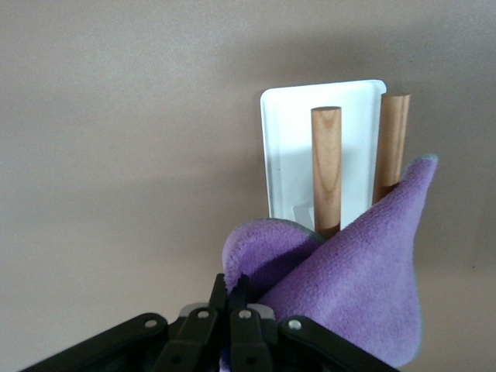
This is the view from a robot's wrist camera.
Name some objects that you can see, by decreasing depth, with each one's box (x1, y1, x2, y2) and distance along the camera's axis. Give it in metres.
white plastic tray: [260, 80, 387, 229], 0.264 m
wooden dowel: [373, 95, 410, 204], 0.164 m
wooden dowel: [312, 107, 342, 239], 0.146 m

